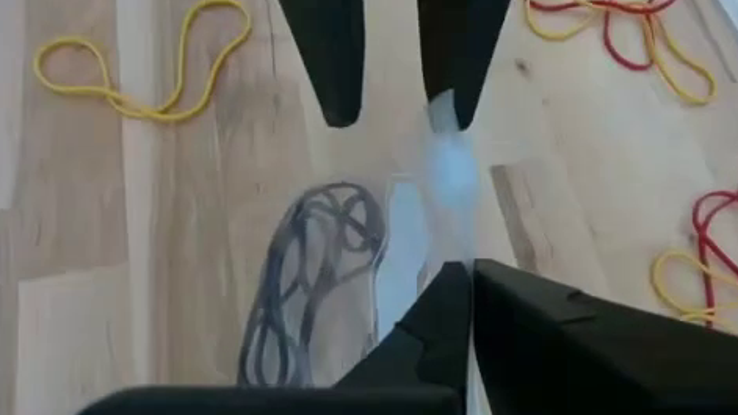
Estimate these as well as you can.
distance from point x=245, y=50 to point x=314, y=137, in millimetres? 63
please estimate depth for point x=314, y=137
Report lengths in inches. 10.4
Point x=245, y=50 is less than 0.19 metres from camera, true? No.
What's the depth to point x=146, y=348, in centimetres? 22.7
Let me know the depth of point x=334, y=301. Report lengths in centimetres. 23.8
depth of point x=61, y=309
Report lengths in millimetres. 230
